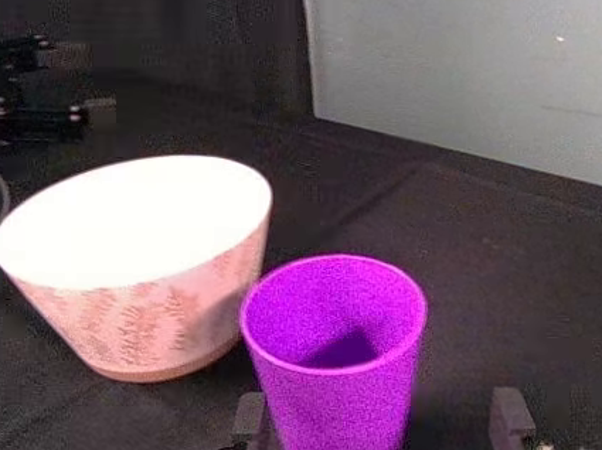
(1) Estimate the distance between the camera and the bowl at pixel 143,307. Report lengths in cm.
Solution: approximately 24.2 cm
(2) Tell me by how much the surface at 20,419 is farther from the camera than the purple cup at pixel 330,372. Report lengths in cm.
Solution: approximately 11.1 cm
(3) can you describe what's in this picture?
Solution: a purple cup sits between the tips of a gripper, next to a pink patterned bowl with a white inside, on a dark cloth-like surface with a pale panel behind.
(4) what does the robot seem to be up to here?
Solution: probably picking up a cup
